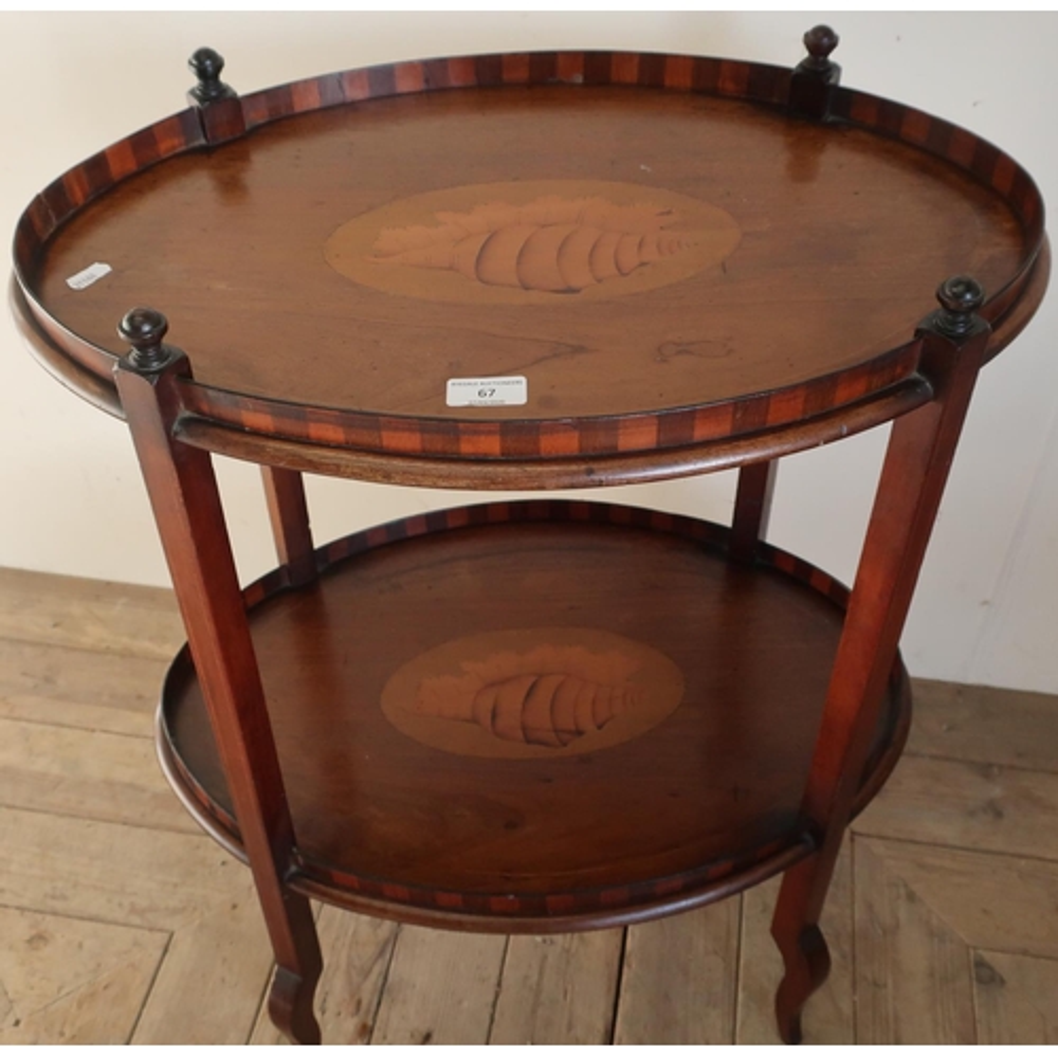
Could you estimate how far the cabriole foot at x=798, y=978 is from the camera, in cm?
148.5 cm
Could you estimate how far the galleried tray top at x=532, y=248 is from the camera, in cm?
125.1 cm
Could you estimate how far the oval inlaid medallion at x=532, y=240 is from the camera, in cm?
126.0 cm
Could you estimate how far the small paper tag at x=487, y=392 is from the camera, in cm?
107.8 cm
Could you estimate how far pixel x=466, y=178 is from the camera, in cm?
134.5 cm
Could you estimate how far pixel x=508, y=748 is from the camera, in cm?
146.7 cm
